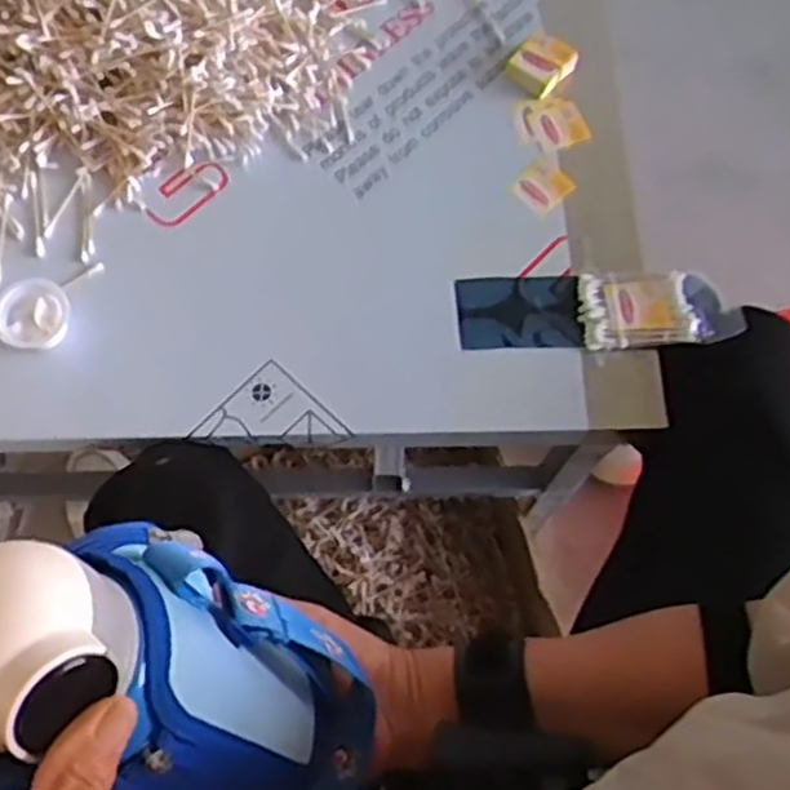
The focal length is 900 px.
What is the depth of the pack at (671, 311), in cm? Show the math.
Edge pixels: (578, 317), (740, 310)
Physical span ≈ 12.2 cm
Span in pixels = √((740 − 578)² + (317 − 310)²) = 162 px
Depth = focal length × physical span ÷ span in pixels = 900 × 12.2 ÷ 162 = 67.8 cm
